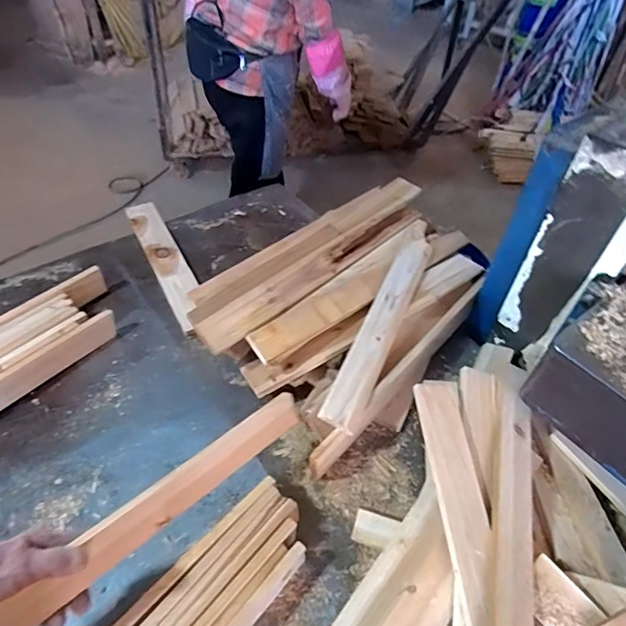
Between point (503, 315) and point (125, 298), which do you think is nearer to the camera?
point (503, 315)

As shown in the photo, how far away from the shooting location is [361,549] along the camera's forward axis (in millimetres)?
649

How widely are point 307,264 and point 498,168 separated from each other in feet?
6.014

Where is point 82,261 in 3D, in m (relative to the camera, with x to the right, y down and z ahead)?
(-0.520, -0.117, 1.044)

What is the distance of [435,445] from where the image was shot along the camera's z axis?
0.622m

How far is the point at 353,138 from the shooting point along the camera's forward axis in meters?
2.306

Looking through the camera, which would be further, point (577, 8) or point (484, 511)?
point (577, 8)

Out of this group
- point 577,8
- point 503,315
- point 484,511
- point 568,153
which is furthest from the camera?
point 577,8

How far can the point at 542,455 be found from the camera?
69.5 centimetres

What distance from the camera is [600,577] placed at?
0.585 m

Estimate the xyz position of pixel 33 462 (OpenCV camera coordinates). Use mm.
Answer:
(-434, 233, 720)

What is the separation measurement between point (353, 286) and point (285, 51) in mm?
824

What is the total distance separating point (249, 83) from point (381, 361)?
3.210 ft

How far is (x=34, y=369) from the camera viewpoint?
793 millimetres

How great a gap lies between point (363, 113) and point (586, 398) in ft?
6.339

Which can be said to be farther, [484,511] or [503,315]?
[503,315]

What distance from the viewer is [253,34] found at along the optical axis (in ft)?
4.094

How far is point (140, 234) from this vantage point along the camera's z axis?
43.11 inches

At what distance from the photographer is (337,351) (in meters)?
0.798

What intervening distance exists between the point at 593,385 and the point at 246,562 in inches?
18.90

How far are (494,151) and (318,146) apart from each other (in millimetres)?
882

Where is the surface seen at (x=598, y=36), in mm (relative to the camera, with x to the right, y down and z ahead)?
(1399, -1355, 2270)

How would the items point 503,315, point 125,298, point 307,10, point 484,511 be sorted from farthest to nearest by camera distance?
point 307,10 > point 125,298 > point 503,315 > point 484,511
